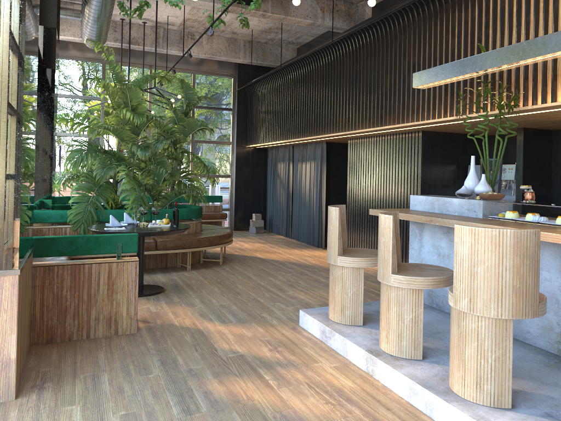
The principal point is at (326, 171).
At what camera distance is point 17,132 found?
2911mm

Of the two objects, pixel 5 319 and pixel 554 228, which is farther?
pixel 554 228

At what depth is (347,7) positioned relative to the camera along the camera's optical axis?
853 centimetres

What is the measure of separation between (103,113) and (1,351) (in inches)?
337

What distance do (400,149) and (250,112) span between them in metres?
5.64

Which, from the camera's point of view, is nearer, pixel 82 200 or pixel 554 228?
pixel 554 228

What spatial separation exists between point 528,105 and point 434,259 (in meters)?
1.68

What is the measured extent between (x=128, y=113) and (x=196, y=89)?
4.77 meters

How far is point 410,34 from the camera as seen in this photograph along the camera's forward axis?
6129 mm

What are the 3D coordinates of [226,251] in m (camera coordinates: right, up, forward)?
(-1.78, -1.41, 8.62)

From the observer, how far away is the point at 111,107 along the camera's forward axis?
23.8ft

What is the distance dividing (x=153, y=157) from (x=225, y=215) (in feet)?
11.9

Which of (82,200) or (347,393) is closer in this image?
(347,393)

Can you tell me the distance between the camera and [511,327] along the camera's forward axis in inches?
103

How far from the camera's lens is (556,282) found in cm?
347

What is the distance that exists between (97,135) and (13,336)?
204 inches

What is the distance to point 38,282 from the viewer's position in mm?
3829

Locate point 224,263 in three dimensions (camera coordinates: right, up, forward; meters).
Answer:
(-1.56, -1.41, 7.41)

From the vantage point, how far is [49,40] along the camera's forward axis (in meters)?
6.45

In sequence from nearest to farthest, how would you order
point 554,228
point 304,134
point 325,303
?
point 554,228
point 325,303
point 304,134

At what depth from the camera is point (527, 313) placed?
2608 mm

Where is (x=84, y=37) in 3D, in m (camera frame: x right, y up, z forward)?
(-3.99, 2.21, 8.01)

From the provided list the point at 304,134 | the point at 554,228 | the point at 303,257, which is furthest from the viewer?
the point at 304,134
